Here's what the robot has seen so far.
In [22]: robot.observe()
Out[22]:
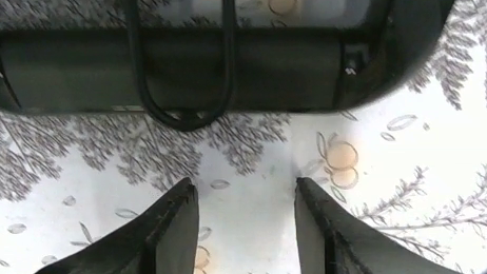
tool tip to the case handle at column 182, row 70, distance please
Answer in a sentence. The gap from the gripper tips to the case handle at column 182, row 70 is around 5.0 cm.
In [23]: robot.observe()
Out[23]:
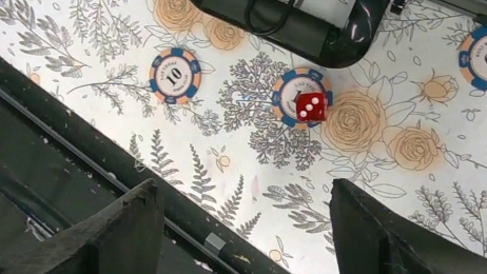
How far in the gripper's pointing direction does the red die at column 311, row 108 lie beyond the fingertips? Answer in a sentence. The forward offset of the red die at column 311, row 108 from the gripper's fingertips along the gripper's axis is 10.9 cm.
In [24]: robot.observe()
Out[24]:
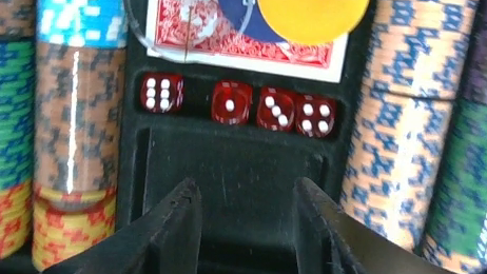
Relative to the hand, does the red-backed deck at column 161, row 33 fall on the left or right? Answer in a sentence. With respect to the fingers, the red-backed deck at column 161, row 33 is located on the left.
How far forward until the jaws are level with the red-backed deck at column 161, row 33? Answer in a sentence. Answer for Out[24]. The forward distance from the fingertips along the gripper's pointing direction to the red-backed deck at column 161, row 33 is 8.5 cm.
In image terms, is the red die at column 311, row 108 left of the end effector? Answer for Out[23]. No
